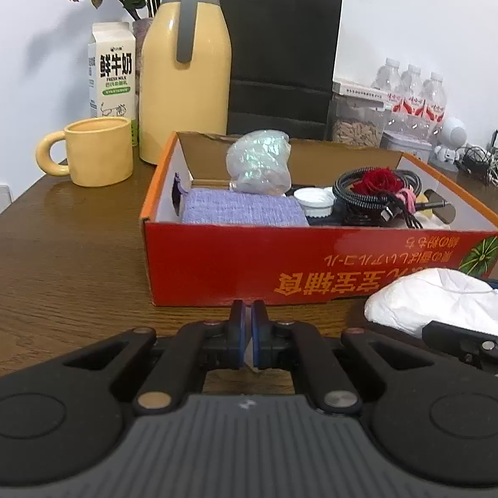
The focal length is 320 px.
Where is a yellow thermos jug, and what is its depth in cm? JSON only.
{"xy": [187, 47], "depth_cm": 35.5}
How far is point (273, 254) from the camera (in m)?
0.20
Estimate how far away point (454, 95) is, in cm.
64.3
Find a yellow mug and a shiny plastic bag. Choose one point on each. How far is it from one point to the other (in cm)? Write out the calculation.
Yellow mug: pixel (98, 143), depth ≈ 35.9 cm
Shiny plastic bag: pixel (258, 159), depth ≈ 26.7 cm
Gap across the image ≈ 20.4 cm
Depth gap = 35.9 − 26.7 = 9.2 cm
Distance = √(gap across the image² + depth gap²) = √(20.4² + 9.2²) = 22.4 cm
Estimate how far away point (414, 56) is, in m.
0.60
